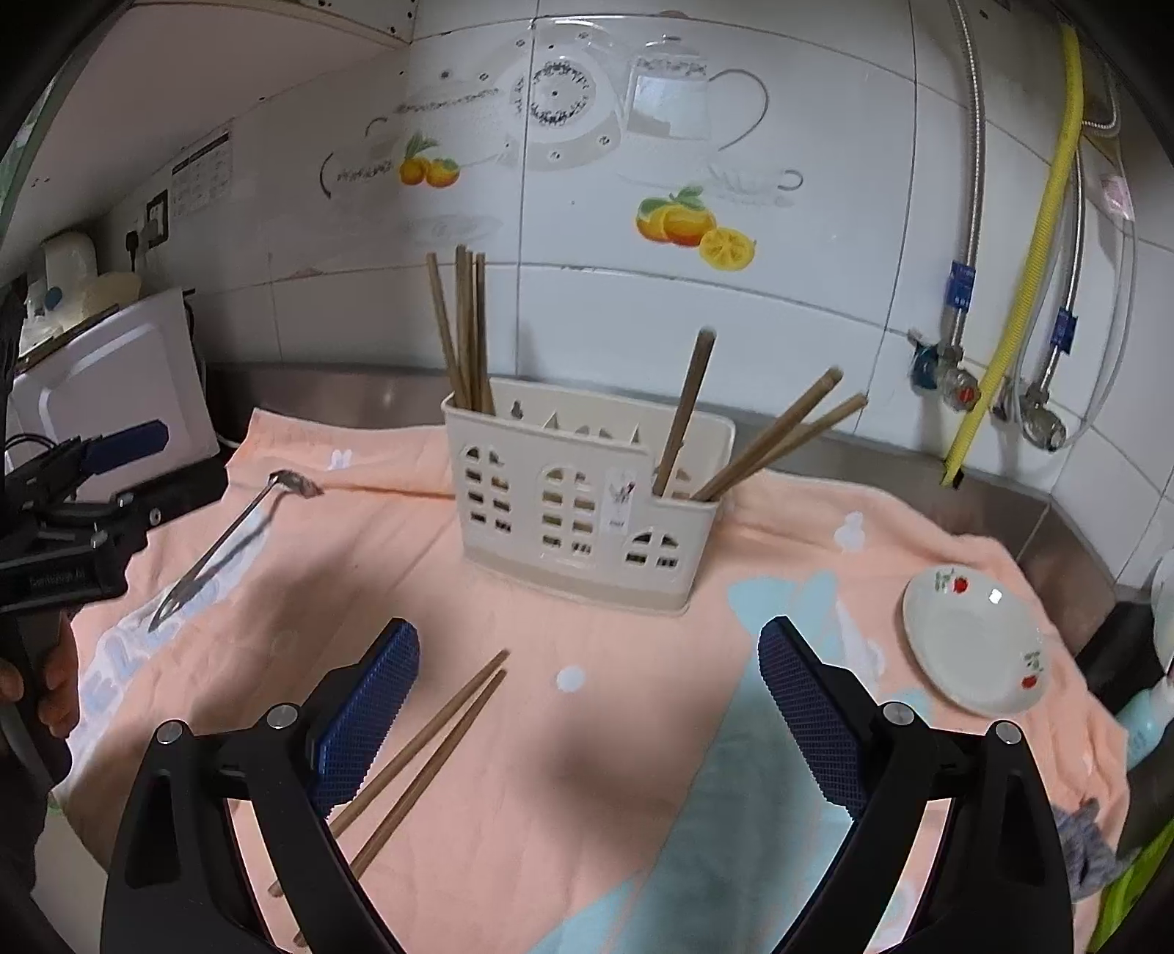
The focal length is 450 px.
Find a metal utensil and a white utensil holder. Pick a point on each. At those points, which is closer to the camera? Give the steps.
Metal utensil: pixel (287, 478), depth ≈ 38.7 cm
White utensil holder: pixel (552, 478), depth ≈ 29.3 cm
Compare the depths: 29.3 < 38.7
Closer: white utensil holder
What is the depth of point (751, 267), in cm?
31.8
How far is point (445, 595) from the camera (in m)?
0.34
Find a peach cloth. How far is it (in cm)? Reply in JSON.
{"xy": [556, 803], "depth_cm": 21.6}
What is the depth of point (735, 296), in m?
0.34
